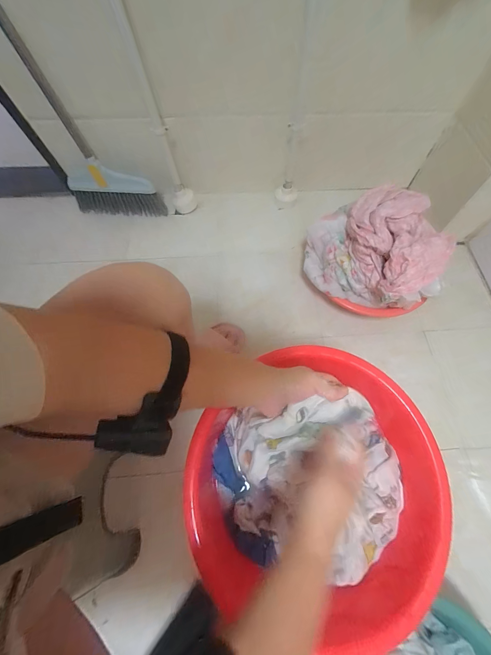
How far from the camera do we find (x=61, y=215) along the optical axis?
0.970m

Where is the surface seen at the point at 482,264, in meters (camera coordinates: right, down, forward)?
(0.713, -0.197, 0.738)

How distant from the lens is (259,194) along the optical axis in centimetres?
92.6

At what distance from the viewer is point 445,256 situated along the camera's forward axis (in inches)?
22.02

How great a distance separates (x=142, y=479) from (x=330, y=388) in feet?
1.798

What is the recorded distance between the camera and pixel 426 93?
0.675 m

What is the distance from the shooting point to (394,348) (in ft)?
2.533

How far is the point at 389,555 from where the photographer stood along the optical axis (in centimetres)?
44.1

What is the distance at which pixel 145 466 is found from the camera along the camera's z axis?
0.696m

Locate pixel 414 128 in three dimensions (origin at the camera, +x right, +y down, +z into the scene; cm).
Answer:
(55.2, -65.3, 76.6)

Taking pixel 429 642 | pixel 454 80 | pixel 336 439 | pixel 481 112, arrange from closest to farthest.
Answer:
pixel 336 439, pixel 429 642, pixel 454 80, pixel 481 112

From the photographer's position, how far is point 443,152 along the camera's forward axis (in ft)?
2.730

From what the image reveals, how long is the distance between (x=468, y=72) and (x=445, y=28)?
0.164m

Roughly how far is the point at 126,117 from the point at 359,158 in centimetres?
74.1

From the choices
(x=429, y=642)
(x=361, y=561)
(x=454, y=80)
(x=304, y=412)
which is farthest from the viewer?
(x=454, y=80)

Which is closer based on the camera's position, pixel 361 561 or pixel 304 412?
pixel 304 412

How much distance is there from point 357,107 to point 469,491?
41.24 inches

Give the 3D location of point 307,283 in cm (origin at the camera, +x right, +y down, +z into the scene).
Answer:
(19.5, -14.5, 81.0)

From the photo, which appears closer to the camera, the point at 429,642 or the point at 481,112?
the point at 429,642

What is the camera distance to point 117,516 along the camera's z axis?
0.668 metres

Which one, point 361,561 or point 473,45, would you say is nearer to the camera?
point 361,561

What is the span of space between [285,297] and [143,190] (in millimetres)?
567

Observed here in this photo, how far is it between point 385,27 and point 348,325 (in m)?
0.779
